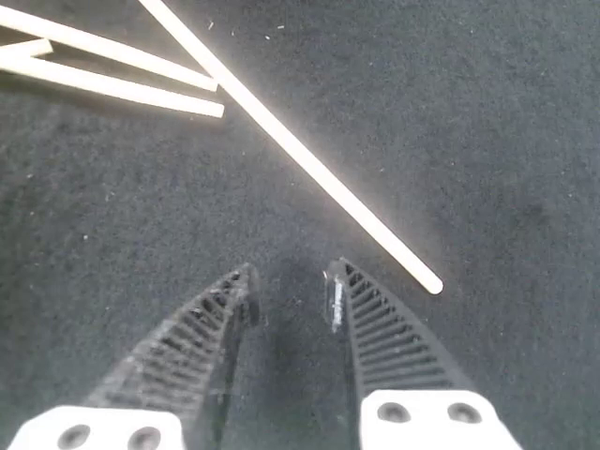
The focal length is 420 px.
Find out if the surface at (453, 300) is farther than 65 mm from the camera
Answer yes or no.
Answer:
Yes.
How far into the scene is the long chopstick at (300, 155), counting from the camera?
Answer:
Approximately 161 mm.
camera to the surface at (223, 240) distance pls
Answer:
Approximately 149 mm.
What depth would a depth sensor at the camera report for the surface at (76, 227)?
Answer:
Approximately 142 mm.
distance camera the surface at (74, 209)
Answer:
Approximately 143 mm.
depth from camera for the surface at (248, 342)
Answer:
Approximately 143 mm.
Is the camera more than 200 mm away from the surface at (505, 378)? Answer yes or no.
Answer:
No.
